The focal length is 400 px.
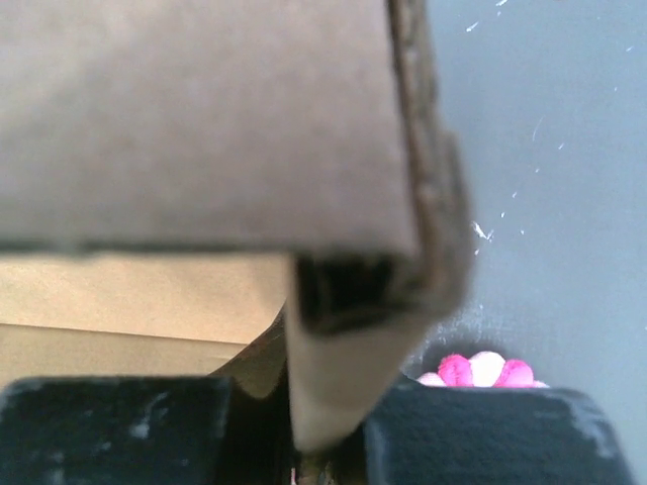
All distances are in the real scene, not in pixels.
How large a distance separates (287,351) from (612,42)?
0.235m

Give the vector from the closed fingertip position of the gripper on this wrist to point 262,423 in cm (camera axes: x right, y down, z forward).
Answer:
(-0.3, 0.0, -10.4)

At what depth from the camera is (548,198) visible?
19.9 centimetres

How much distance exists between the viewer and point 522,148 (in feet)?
0.659

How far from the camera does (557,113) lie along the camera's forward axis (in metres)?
0.202

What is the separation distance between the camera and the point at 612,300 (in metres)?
0.196

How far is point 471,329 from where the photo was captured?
195 millimetres

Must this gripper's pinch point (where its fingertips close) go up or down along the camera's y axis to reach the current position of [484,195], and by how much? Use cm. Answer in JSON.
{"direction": "up", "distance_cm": 4.6}

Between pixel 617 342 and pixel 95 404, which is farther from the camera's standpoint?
pixel 617 342

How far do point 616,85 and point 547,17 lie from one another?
0.165ft

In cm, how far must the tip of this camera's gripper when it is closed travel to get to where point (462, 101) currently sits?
13.2

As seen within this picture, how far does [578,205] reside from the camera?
199 mm

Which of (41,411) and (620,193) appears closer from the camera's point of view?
(41,411)

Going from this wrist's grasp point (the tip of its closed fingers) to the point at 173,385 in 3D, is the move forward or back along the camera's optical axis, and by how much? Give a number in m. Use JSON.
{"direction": "back", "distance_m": 0.116}

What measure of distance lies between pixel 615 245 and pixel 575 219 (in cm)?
2.4

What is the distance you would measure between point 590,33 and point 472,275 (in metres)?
0.142

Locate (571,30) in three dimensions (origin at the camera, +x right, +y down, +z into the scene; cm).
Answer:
(13.0, -11.3, 20.5)

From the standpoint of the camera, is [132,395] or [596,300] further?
[596,300]

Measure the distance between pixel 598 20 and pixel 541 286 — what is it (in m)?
0.143

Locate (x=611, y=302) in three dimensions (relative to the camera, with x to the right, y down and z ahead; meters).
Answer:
(0.144, 0.028, 0.196)

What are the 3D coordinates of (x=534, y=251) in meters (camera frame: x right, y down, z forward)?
(0.106, 0.003, 0.198)

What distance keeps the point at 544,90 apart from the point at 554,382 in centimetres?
14.8

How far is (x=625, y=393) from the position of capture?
19.3cm

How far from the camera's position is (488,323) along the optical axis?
0.641ft

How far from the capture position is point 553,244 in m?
0.198
